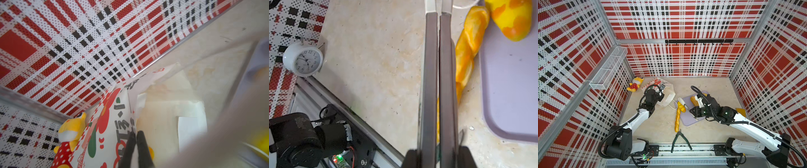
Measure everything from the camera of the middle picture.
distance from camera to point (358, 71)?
50.6 centimeters.
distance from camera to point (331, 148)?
46.4 centimeters.
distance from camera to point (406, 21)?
40.7 centimeters.
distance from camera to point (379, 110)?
44.9 centimeters.
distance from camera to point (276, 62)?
65.7 centimeters.
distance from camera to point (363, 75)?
49.2 centimeters.
